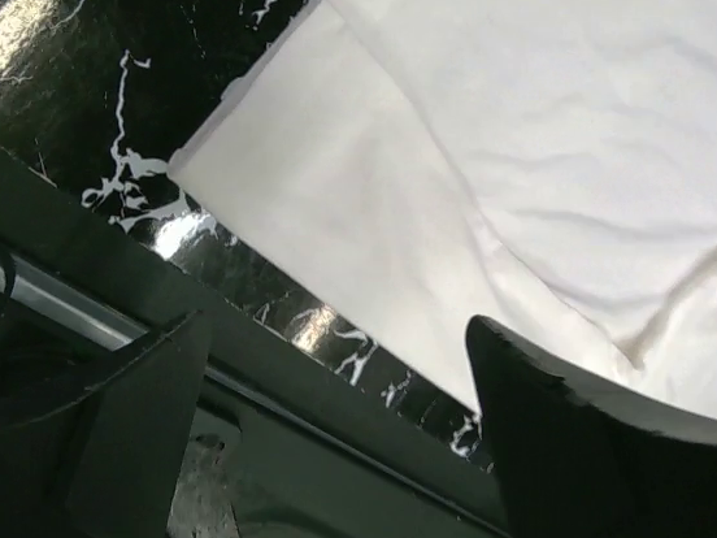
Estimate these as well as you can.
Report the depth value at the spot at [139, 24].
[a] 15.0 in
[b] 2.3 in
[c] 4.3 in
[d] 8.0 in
[d] 8.0 in
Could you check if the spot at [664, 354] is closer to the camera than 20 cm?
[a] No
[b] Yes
[a] No
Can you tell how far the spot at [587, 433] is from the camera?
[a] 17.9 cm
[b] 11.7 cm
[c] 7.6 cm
[c] 7.6 cm
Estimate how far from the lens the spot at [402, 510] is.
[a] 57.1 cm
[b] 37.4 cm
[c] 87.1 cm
[b] 37.4 cm
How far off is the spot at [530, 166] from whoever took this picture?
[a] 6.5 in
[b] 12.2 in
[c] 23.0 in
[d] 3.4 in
[b] 12.2 in
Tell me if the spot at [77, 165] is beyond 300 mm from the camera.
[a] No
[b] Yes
[a] No
